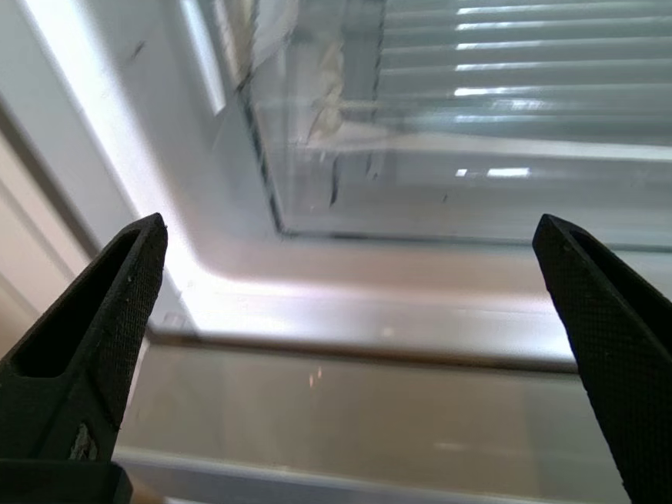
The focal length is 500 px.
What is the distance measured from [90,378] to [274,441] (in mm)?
160

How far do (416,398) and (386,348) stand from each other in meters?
0.027

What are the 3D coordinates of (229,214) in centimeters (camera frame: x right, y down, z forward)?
(-4.8, -1.7, 22.1)

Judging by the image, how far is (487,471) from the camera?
22.0cm

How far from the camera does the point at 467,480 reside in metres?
0.218

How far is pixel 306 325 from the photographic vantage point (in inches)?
9.27

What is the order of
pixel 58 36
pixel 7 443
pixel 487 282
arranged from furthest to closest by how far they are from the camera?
1. pixel 487 282
2. pixel 58 36
3. pixel 7 443

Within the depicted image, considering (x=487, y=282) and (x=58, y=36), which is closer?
(x=58, y=36)

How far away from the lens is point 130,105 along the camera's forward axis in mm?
165

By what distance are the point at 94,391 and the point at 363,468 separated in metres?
0.166

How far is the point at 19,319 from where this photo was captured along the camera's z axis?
29.9 cm

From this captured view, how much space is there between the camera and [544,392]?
0.242m

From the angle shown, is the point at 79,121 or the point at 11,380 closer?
the point at 11,380

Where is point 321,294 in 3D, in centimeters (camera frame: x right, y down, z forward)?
(-0.7, 1.9, 22.5)

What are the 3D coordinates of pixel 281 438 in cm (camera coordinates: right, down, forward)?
(-2.5, 8.4, 22.3)

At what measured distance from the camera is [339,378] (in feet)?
0.790

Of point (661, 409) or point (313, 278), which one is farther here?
point (313, 278)

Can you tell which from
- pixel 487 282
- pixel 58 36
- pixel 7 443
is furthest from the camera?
pixel 487 282

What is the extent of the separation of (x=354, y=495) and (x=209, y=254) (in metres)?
0.122

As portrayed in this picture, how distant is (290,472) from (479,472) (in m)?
0.082

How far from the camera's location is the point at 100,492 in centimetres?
5.6

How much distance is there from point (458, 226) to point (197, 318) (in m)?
0.132

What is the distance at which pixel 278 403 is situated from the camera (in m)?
0.233
